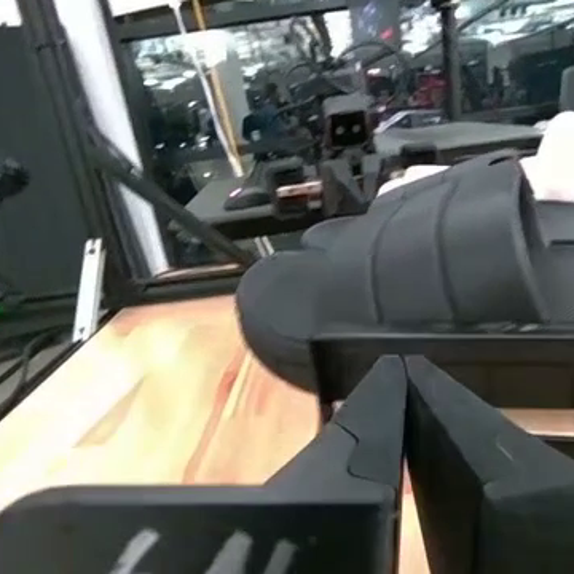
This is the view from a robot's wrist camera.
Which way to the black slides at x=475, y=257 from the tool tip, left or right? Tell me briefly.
The black slides at x=475, y=257? right.
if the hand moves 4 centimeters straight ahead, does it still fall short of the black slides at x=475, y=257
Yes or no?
yes
